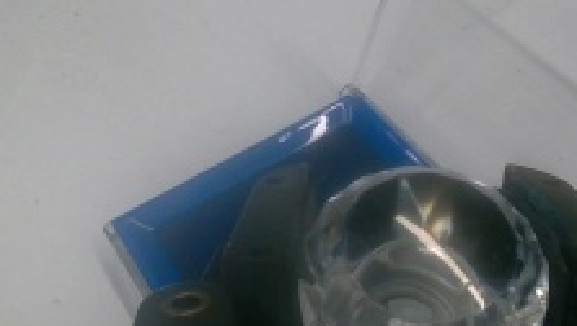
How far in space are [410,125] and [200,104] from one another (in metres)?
0.07

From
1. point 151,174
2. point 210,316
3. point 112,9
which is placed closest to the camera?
point 210,316

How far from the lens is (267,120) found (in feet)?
0.65

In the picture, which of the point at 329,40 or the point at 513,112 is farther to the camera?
the point at 329,40

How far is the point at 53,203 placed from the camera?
0.608 feet

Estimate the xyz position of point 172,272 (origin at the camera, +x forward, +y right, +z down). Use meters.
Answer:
(0.149, -0.030, 0.029)

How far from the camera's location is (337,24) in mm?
227

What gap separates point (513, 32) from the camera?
0.711 feet

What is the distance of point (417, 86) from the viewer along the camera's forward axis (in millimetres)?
203

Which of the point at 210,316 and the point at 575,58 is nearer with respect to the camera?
the point at 210,316

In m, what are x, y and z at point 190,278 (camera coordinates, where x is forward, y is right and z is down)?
(0.148, -0.025, 0.030)

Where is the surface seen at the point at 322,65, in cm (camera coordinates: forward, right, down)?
(21.4, 1.3, -3.6)

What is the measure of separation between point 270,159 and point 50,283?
0.236 feet

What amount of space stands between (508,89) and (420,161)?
0.06m

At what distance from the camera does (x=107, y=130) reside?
0.664ft

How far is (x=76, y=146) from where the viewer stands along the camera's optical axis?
0.20 m

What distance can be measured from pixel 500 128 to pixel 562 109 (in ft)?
0.08

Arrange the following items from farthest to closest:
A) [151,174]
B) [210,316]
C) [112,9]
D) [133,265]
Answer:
[112,9] > [151,174] > [133,265] > [210,316]

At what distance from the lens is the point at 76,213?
182 millimetres

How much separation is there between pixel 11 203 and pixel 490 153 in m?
0.15

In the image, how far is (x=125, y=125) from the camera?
0.20 m

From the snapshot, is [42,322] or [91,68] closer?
[42,322]

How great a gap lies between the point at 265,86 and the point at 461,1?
3.63 inches
